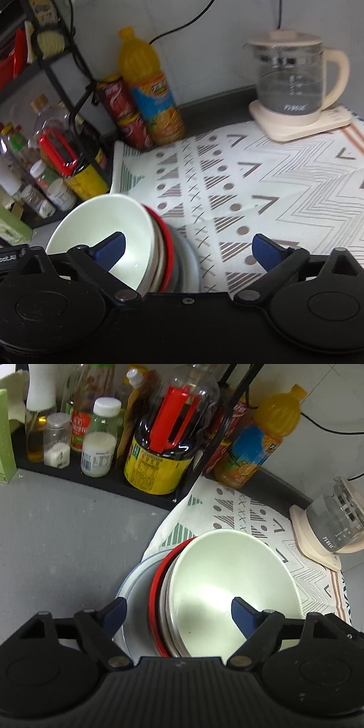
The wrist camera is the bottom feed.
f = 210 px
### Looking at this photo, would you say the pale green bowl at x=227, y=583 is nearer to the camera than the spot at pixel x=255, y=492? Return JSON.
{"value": true}

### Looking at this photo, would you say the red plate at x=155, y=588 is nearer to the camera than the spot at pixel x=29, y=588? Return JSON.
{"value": true}

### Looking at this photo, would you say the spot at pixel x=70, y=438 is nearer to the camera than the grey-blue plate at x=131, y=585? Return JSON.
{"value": false}

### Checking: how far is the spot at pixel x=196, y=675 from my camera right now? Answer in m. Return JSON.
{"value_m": 0.053}

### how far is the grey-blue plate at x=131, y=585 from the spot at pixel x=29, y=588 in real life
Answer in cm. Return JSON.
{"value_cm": 13.6}

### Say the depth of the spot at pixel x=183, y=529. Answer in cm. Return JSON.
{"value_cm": 33.4}

